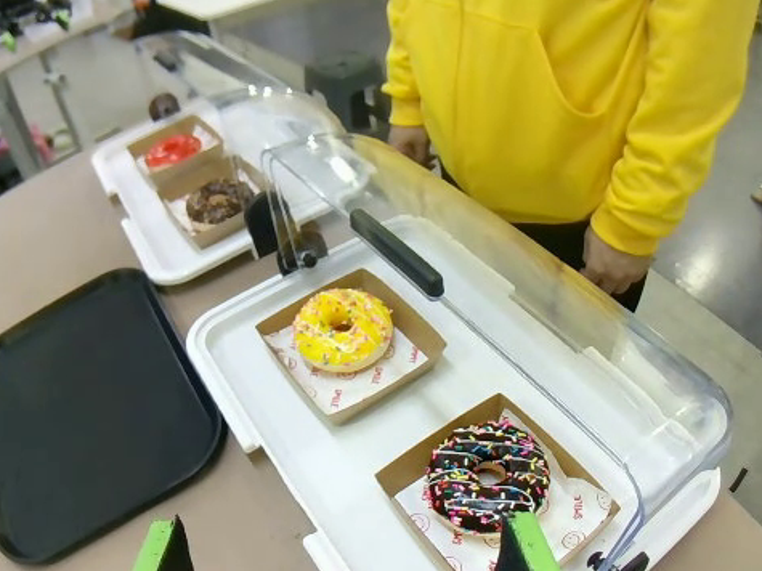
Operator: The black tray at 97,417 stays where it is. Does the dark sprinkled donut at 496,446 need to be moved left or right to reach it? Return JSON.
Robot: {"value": "left"}
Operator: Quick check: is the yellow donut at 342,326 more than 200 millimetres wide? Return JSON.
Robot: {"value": false}
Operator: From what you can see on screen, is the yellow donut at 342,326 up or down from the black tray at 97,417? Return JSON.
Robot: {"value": "up"}
